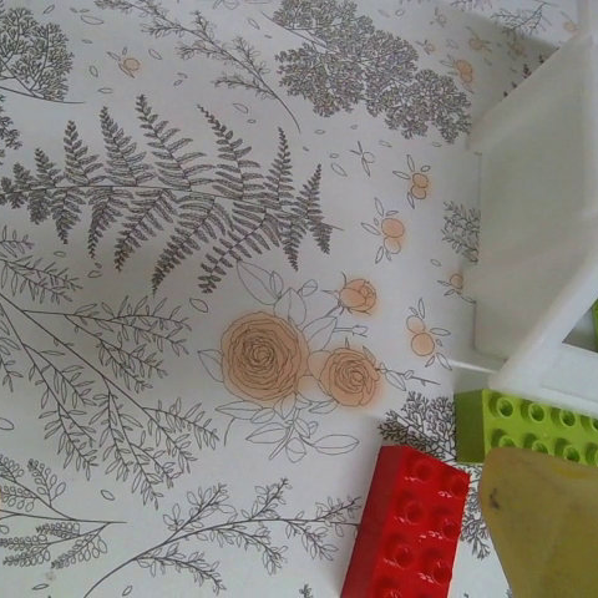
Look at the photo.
To line up with the red lego at pixel column 410, row 530, should the gripper sidestep left or right?
right

The lime-green lego at pixel column 492, row 420 remains still. In the picture, must the red lego at pixel column 410, row 530 travel down or up to get to it?
up

In the picture, does the lime-green lego at pixel column 492, row 420 sit to the left or to the right of the jaws of the gripper?
right

